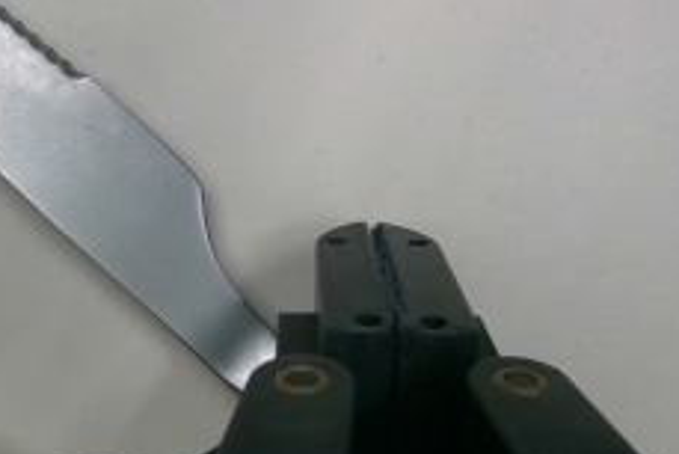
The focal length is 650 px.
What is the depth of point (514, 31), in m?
0.119
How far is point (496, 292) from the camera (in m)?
0.117
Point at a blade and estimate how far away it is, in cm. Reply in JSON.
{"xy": [105, 179], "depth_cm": 10.5}
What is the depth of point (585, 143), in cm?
12.1
